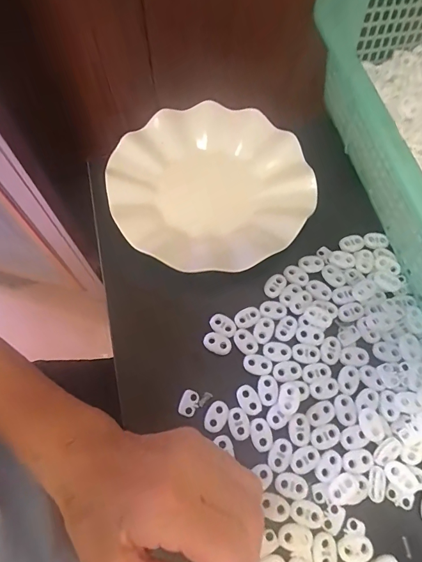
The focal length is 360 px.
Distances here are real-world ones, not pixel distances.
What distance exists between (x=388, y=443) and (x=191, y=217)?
0.245 metres

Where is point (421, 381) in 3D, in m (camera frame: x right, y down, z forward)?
(0.159, 0.076, 0.276)

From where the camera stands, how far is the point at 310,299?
30.8 cm

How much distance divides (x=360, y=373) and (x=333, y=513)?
100mm

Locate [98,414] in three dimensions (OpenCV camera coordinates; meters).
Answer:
(-0.077, 0.092, 0.249)

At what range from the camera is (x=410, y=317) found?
294 mm

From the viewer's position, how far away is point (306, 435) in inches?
10.48

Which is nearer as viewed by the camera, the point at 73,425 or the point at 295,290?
the point at 73,425

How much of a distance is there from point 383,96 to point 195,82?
236 mm

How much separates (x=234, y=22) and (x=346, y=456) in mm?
443

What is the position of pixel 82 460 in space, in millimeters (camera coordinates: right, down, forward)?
(-76, 106, 216)

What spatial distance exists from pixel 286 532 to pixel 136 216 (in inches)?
10.58

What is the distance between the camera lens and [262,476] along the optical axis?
0.256m

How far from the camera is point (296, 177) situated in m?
0.343

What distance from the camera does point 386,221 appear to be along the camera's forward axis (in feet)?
1.075

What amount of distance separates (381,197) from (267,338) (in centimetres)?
16.1

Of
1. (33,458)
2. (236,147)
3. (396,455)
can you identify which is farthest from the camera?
(236,147)

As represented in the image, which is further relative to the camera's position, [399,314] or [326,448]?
[399,314]

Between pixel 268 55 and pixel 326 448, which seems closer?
pixel 326 448

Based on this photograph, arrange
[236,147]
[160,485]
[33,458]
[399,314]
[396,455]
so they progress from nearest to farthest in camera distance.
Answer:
1. [160,485]
2. [33,458]
3. [396,455]
4. [399,314]
5. [236,147]

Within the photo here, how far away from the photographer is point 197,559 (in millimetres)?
175

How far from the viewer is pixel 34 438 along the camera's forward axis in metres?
0.223

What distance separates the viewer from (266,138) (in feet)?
1.191
